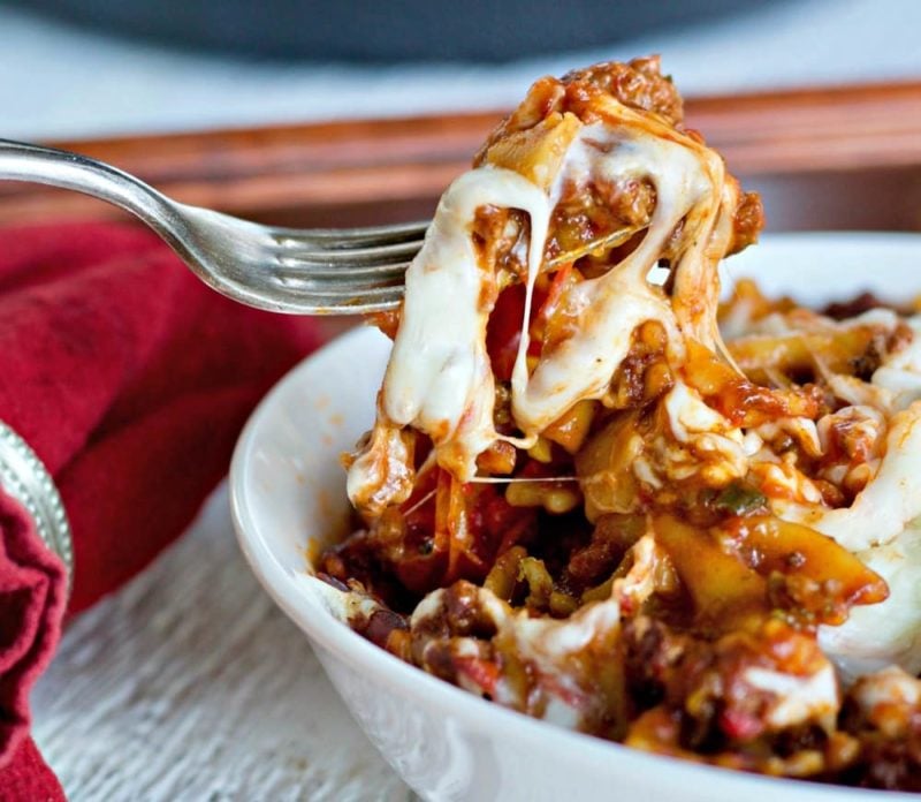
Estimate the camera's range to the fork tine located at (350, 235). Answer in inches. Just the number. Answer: 15.9
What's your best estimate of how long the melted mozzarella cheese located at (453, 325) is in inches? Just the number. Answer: 2.5
